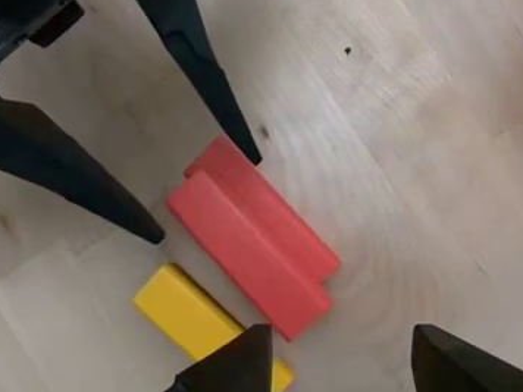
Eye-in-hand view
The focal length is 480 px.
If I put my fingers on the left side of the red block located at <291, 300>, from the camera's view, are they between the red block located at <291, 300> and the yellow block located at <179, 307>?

yes

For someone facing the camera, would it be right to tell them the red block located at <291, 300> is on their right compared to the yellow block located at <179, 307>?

no

